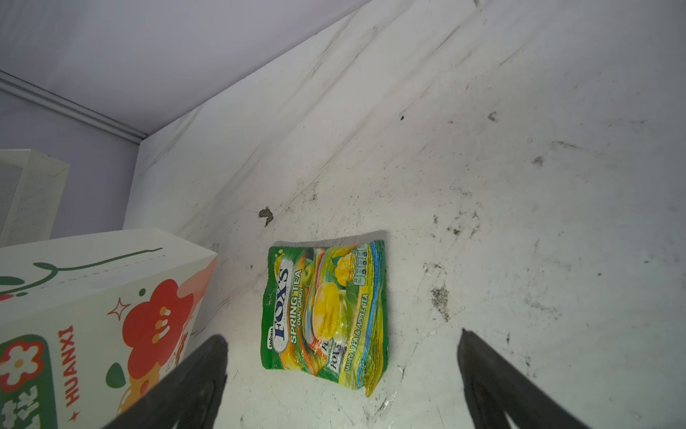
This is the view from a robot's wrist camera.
the surface at (273, 48) distance from viewpoint: 444 millimeters
the surface at (450, 245) ↔ the surface at (586, 67) distance: 180 millimeters
the surface at (411, 372) to the surface at (273, 48) dist: 508 millimeters
which farther the surface at (54, 316) vs the surface at (241, 378): the surface at (241, 378)
the surface at (450, 245) depth (from camera): 226 millimeters
the surface at (578, 232) depth (from camera): 184 millimeters
